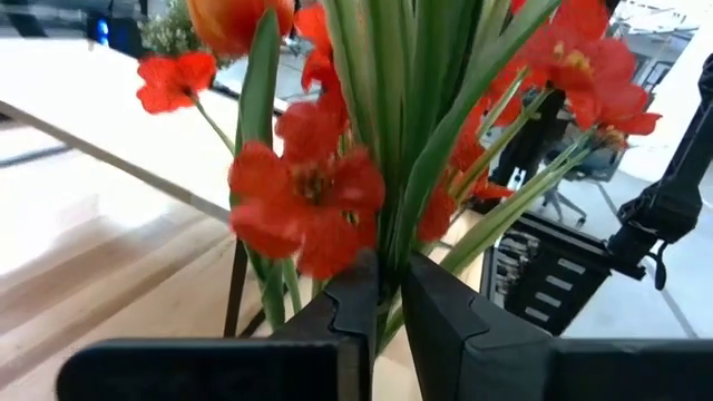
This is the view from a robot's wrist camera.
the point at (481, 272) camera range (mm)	543
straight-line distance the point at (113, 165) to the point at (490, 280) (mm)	483
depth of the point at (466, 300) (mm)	71
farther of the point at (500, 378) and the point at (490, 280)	point at (490, 280)
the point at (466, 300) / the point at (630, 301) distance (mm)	2695
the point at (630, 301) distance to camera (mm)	2152
